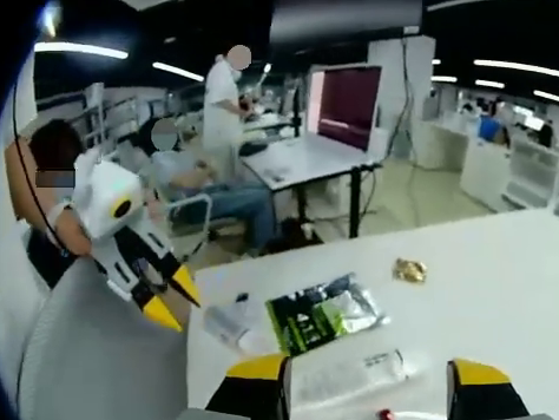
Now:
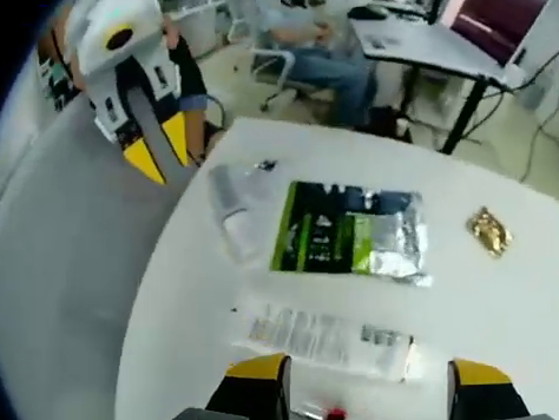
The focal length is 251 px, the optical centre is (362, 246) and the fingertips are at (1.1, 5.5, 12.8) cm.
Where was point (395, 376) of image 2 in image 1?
[401, 377]
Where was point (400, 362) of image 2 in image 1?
[398, 367]
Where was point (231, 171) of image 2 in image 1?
[221, 308]
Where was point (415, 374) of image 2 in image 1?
[411, 370]
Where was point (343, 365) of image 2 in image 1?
[367, 385]
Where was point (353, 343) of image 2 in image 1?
[364, 371]
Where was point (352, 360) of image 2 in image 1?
[370, 380]
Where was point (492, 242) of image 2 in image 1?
[415, 276]
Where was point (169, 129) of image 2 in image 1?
[180, 279]
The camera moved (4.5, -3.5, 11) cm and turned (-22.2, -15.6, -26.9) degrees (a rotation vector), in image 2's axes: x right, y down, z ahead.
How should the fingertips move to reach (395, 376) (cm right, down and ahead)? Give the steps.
In image 1: (401, 377)
Lens distortion: large, but it mostly cancels out here
With the camera's turn undone = (401, 377) rotated by (22.2, 15.6, 26.9) degrees = (425, 294)
Parallax in y = 294 - 376 = -82 px
Pixels from centre = 294 - 246 = 48 px
Depth = (focal length * move down - pixels from centre * move ahead) / parallax = (251 * (-3.5) - 48 * 11) / (-82) = (-878.5 - 528) / (-82) = -1406.5 / (-82) = 17.2 cm
Right of the camera: about 2.5 cm
Down from the camera: about 10.0 cm
From the fingertips = (right, down, depth) - fingertips = (2.5, 10.0, 17.2) - (1.1, 5.5, 12.8) = (1.4, 4.5, 4.4) cm
Between the fingers? no
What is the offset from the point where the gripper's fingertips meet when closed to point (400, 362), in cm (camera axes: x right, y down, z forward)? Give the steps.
In image 1: (398, 367)
Lens distortion: large, but it mostly cancels out here
With the camera's turn undone = (398, 367) rotated by (22.2, 15.6, 26.9) degrees = (427, 285)
Parallax in y = 285 - 362 = -77 px
Pixels from centre = 285 - 246 = 39 px
Depth = (focal length * move down - pixels from centre * move ahead) / parallax = (251 * (-3.5) - 39 * 11) / (-77) = (-878.5 - 429) / (-77) = -1307.5 / (-77) = 17.0 cm
Right of the camera: about 2.8 cm
Down from the camera: about 8.6 cm
From the fingertips = (right, down, depth) - fingertips = (2.8, 8.6, 17.0) - (1.1, 5.5, 12.8) = (1.7, 3.1, 4.2) cm
Between the fingers? no
